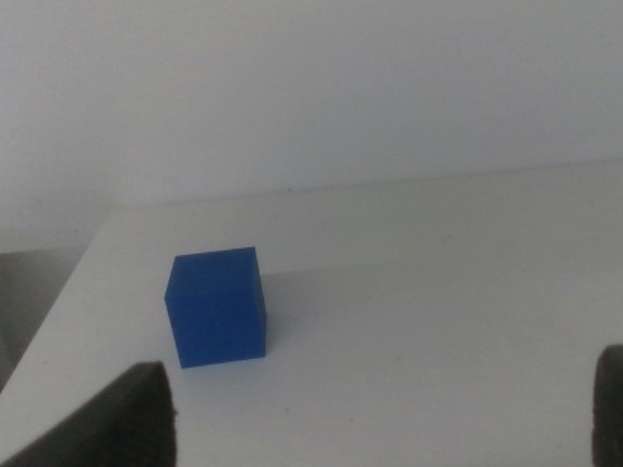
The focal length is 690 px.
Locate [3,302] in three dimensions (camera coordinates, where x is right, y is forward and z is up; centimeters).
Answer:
(-30.2, 71.8, -6.9)

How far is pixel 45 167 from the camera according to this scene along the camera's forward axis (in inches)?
25.52

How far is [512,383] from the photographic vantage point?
37.1 centimetres

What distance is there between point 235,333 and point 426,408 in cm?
12.2

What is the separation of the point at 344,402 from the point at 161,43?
358 millimetres

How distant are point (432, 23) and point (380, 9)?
4.5 centimetres

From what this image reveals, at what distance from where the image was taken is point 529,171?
628 mm

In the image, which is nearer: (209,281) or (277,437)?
(277,437)

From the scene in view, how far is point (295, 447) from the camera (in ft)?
1.16

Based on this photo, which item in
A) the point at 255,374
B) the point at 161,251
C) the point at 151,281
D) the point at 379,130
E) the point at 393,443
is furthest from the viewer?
the point at 379,130

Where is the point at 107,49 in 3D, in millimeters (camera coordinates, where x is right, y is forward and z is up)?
(-169, 596, 153)

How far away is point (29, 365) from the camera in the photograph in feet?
1.47

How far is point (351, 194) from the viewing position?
63.1 cm

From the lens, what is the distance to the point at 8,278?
2.313 feet

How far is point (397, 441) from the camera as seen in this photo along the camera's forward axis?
345 mm

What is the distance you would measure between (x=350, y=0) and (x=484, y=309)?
283 mm

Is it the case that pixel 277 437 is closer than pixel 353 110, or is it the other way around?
pixel 277 437

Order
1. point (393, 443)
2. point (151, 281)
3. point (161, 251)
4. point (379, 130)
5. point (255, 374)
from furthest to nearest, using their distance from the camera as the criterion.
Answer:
point (379, 130), point (161, 251), point (151, 281), point (255, 374), point (393, 443)

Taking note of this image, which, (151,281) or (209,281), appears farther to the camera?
(151,281)

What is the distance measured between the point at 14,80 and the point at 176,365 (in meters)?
0.32

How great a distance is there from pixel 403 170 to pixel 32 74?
32.8 centimetres

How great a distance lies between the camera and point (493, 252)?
1.650 feet

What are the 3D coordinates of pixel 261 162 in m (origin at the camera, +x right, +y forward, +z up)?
(-0.045, 0.636, 0.065)
